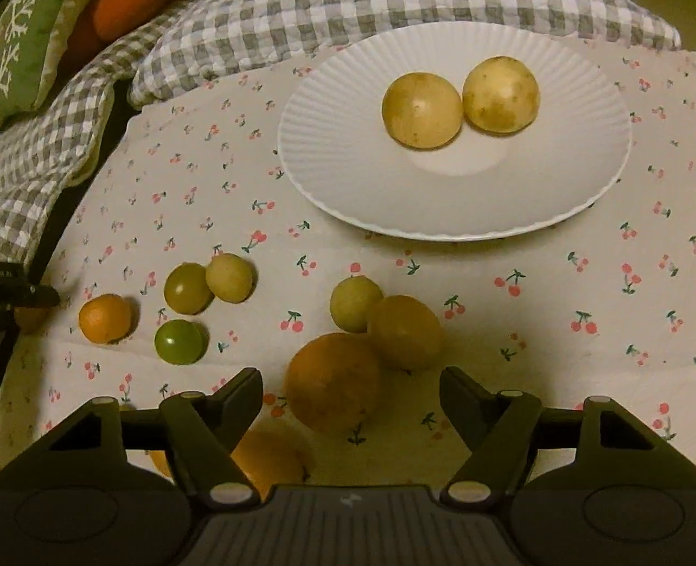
<question>What is the depth value of the spot at (422, 312) (metres)? No need to be exact.</question>
<answer>From where the picture was taken, the spot at (422, 312) is about 0.17 metres away.</answer>
<question>What is the depth value of the spot at (259, 207) (metres)? No need to be exact.</question>
<answer>From where the picture was taken, the spot at (259, 207) is about 0.27 metres away.</answer>
<question>What is the depth value of the spot at (56, 396) (metres)? No need to be exact.</question>
<answer>From where the picture was taken, the spot at (56, 396) is about 0.24 metres away.</answer>
